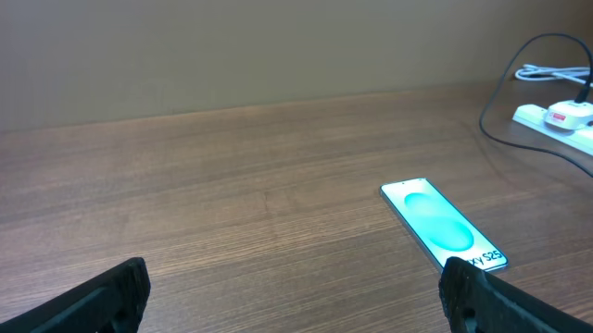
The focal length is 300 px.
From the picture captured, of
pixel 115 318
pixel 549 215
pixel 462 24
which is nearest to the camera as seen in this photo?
pixel 115 318

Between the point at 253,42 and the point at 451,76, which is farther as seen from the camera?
the point at 451,76

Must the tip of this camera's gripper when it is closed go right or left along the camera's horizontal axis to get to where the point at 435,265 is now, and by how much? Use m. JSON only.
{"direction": "right", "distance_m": 0.139}

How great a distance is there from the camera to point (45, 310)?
0.200 feet

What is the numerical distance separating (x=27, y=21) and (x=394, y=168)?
58.9cm

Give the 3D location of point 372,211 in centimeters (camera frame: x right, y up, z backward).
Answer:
(9.1, -5.3, -36.2)

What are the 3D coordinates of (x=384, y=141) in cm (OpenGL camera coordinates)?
(14.6, 4.2, -49.9)

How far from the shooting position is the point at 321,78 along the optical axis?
0.631 meters

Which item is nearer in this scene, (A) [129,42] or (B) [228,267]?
(B) [228,267]

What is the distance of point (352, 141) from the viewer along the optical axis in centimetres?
49.8

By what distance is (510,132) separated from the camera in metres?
0.530

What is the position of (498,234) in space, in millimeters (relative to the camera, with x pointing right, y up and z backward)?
(224, -75, -332)

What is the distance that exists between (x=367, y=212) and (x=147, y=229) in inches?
9.97

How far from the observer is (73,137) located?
50.5 centimetres

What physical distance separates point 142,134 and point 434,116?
541mm

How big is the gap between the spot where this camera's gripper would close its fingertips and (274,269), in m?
0.210

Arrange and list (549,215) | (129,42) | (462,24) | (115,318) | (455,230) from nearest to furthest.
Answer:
(115,318) → (455,230) → (549,215) → (129,42) → (462,24)

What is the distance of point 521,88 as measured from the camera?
71.7 cm

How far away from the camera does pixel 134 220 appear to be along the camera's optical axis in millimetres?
345

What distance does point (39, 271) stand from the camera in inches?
11.35

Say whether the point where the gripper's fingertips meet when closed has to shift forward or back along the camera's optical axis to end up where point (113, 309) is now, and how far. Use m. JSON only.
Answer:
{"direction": "back", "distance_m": 0.018}

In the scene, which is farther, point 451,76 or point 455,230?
point 451,76

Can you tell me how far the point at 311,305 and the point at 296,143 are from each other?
0.279 meters

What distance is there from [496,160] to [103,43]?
2.146 feet

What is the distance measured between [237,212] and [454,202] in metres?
0.270

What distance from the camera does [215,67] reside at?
0.560m

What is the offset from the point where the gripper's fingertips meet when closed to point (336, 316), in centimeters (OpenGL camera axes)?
(3.5, -9.4, -15.9)
